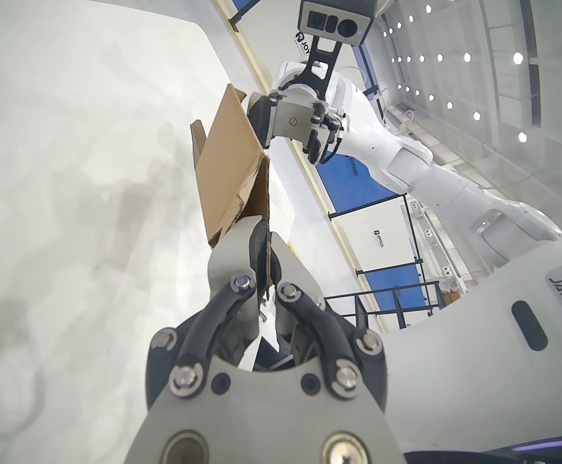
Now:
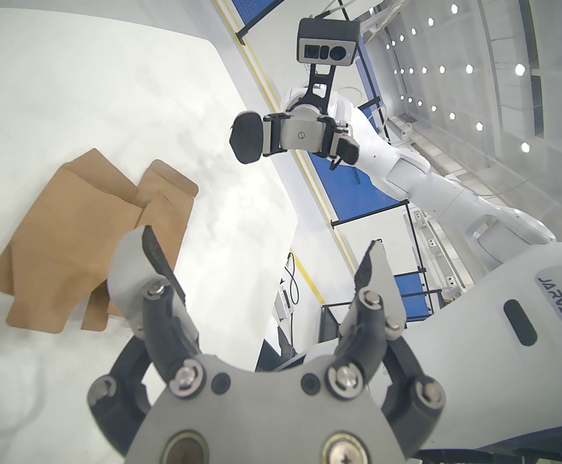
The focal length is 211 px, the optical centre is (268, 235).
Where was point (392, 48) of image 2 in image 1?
[389, 35]
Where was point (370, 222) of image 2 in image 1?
[368, 214]
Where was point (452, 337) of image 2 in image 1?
[455, 339]
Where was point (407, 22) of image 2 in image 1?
[404, 9]
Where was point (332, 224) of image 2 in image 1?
[329, 216]
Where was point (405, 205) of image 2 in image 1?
[402, 196]
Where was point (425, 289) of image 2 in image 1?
[421, 280]
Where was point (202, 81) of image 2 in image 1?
[187, 66]
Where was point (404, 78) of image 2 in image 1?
[402, 67]
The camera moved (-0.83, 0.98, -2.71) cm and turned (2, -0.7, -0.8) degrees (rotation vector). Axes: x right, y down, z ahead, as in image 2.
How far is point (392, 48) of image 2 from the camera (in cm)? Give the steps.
Match in image 1: (389, 35)
Lens distortion: too large to triangulate
Depth: about 484.7 cm
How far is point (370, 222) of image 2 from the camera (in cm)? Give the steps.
Match in image 1: (368, 214)
Lens distortion: small
Without the rotation = (368, 214) rotated by (-2, 0.7, 0.8) degrees = (371, 223)
Shift in x = 371 - 370 = 1 px, too small to triangulate
Depth: about 326.3 cm
